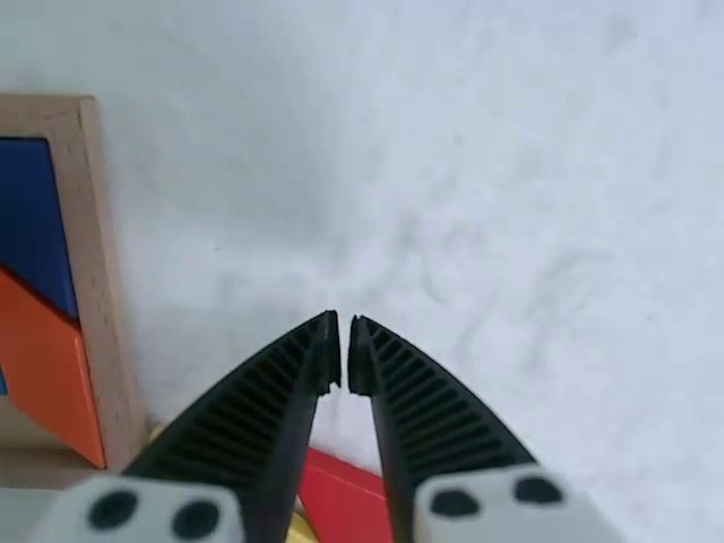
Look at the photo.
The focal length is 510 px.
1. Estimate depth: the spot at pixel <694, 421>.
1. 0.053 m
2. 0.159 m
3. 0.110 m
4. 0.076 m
2
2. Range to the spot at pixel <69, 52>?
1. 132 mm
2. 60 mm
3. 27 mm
1
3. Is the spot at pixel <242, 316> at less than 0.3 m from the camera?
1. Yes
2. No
1
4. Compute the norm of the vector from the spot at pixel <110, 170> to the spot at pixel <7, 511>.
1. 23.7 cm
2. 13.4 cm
2
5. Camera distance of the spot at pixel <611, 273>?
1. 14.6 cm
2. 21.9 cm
1
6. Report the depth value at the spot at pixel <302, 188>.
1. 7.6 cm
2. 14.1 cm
2
